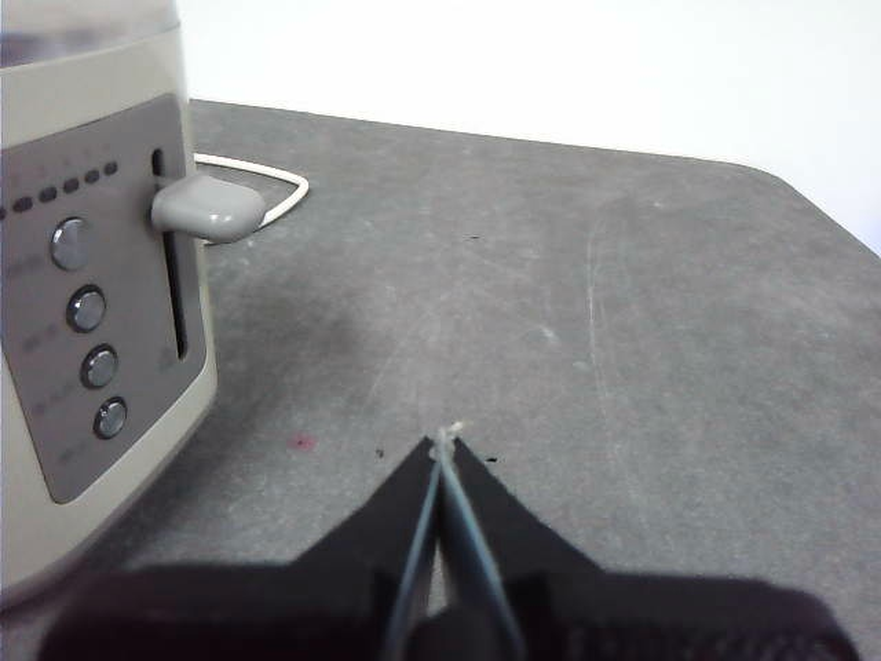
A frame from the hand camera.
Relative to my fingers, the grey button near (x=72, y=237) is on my left.
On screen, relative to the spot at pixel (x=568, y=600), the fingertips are higher.
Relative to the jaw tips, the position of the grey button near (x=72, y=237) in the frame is higher.
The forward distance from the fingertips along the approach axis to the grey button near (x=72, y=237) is 2 in.
